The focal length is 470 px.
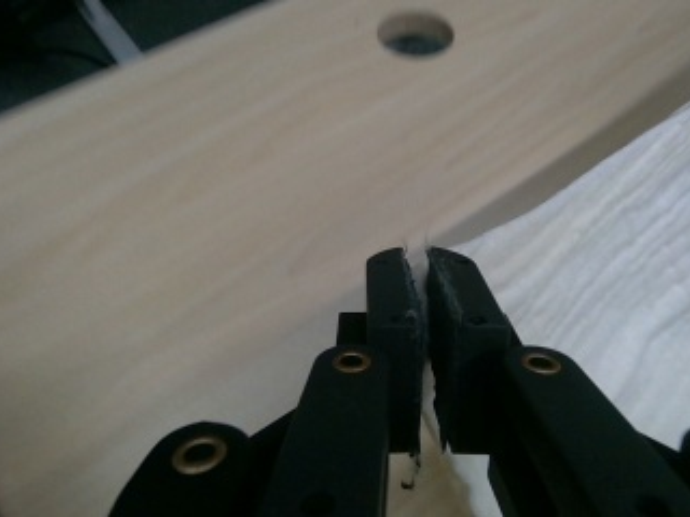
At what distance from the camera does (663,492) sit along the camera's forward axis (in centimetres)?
4.6

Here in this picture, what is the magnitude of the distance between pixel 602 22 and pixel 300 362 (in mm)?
293

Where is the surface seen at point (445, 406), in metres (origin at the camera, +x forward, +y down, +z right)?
(0.083, 0.027, 0.018)

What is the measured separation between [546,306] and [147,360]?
0.557ft

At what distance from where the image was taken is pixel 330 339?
199 mm

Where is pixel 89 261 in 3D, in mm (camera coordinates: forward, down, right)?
(223, 1, -118)

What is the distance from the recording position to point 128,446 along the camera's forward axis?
18.2cm

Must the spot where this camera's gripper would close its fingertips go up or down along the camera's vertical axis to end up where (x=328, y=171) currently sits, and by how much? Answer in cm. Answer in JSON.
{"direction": "up", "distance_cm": 5.2}

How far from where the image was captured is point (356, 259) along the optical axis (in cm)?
21.7

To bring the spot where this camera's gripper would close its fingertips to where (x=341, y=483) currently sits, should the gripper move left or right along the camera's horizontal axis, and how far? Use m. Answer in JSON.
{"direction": "left", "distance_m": 0.018}

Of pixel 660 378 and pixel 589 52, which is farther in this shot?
pixel 589 52

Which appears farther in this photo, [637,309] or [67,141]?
[67,141]

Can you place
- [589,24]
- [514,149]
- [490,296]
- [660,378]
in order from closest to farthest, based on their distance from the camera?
1. [490,296]
2. [660,378]
3. [514,149]
4. [589,24]

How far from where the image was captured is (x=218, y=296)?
0.692 ft

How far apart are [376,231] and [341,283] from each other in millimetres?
32

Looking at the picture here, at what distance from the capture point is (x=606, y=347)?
188mm

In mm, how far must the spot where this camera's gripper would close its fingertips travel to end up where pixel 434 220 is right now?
120

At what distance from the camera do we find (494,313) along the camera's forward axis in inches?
3.15

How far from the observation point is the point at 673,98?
26.1 centimetres

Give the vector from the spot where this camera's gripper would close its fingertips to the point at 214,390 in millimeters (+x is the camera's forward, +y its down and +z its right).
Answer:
(79, 47, -70)

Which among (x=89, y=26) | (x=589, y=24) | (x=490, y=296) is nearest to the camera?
(x=490, y=296)

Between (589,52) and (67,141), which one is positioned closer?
(67,141)

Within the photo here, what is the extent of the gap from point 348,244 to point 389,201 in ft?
0.105

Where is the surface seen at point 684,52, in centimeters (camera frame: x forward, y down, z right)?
(28.0, -13.0, 21.5)

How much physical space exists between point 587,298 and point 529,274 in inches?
1.07

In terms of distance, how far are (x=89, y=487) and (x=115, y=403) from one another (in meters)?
0.030

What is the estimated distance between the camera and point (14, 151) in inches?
10.17
